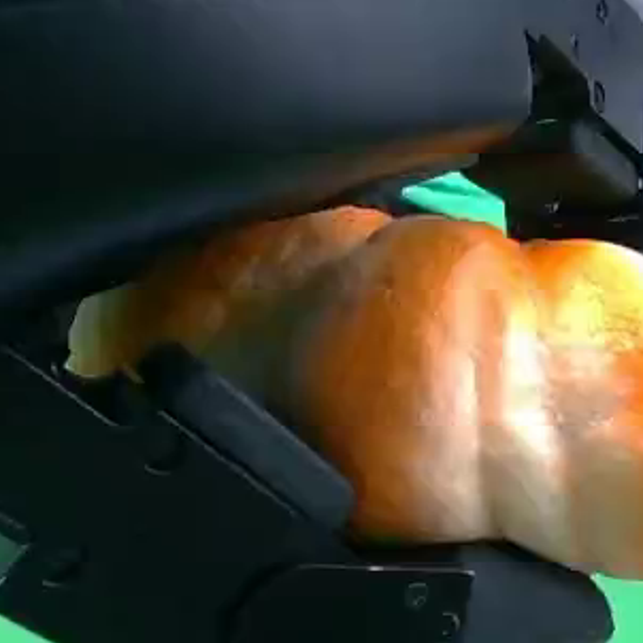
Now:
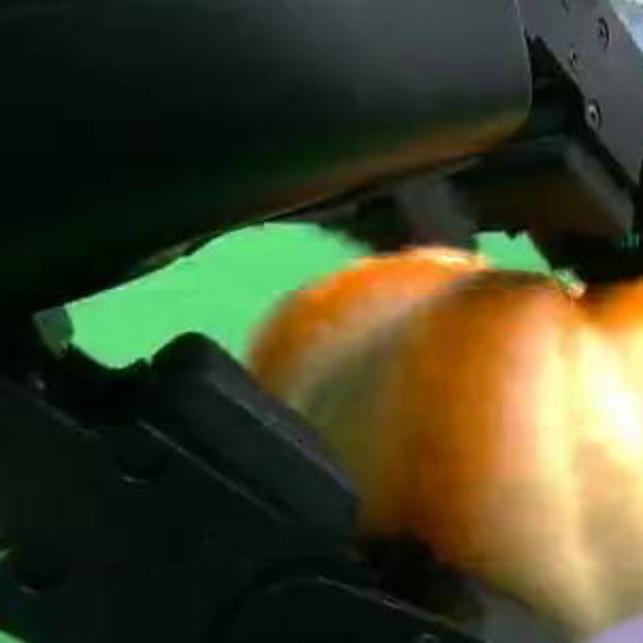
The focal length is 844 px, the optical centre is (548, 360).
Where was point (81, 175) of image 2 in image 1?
on the gripper
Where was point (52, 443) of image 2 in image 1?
on the gripper
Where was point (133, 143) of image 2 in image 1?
on the gripper
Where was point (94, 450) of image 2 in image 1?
on the gripper
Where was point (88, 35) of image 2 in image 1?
on the gripper
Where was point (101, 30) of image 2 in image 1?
on the gripper
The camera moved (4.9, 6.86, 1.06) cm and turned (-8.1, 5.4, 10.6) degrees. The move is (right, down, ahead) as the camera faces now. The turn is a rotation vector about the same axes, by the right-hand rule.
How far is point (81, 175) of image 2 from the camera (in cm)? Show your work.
In image 1: it moves with the camera, so can't triangulate
Depth by eye ≈ 5.8 cm
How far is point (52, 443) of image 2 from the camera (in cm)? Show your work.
In image 1: it moves with the camera, so can't triangulate
Depth by eye ≈ 7.3 cm
